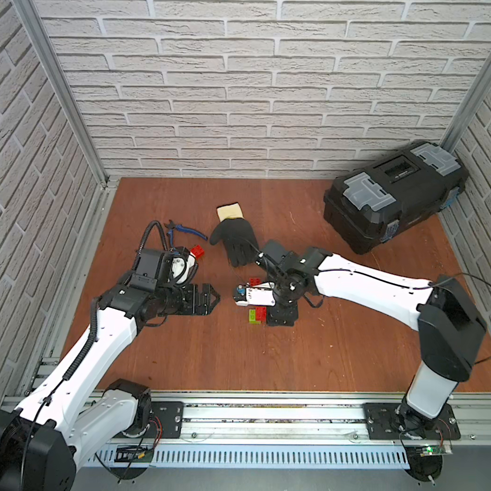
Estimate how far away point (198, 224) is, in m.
1.10
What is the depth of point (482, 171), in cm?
99.0
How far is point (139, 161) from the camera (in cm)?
121.6
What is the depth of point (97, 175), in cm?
122.8
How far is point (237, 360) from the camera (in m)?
0.84
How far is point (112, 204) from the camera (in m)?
1.17
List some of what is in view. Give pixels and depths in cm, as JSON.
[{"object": "black work glove", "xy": [235, 233], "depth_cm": 107.9}, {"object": "black plastic toolbox", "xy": [369, 204], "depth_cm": 92.5}]
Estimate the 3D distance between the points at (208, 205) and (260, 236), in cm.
21.4
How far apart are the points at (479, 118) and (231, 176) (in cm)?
80.0
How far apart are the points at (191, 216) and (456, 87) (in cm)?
89.7
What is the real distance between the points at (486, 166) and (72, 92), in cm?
121.7
